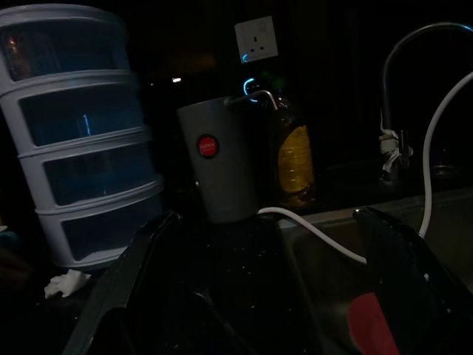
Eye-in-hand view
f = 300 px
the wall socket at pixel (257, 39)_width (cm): 8
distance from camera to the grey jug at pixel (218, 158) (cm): 55
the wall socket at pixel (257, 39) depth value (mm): 614
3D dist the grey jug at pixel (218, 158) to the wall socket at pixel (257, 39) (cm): 27
